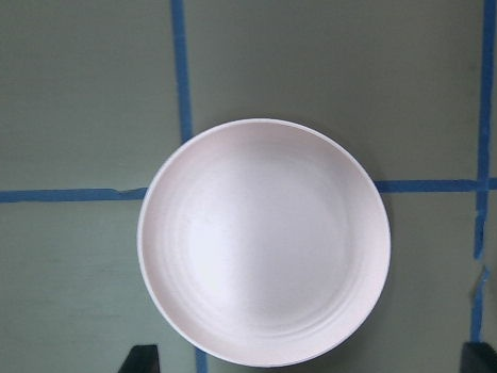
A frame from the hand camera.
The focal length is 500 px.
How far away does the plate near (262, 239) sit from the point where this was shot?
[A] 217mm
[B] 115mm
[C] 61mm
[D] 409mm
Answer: [D]
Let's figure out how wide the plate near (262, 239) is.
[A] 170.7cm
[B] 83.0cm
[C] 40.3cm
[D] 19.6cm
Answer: [D]
